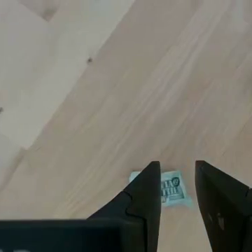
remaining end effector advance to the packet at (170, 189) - 2.7 inches
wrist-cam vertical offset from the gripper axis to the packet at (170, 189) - down: 2.4 inches
